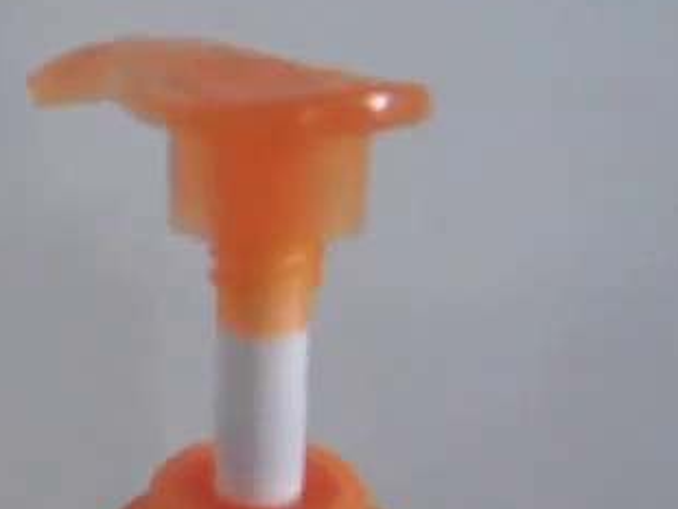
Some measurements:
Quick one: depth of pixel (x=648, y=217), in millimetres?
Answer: 421
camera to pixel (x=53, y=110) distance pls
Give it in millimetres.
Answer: 440
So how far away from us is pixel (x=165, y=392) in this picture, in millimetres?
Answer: 467
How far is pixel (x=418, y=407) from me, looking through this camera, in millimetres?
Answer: 453
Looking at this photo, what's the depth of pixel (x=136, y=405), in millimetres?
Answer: 471
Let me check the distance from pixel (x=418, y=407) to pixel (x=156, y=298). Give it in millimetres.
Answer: 120
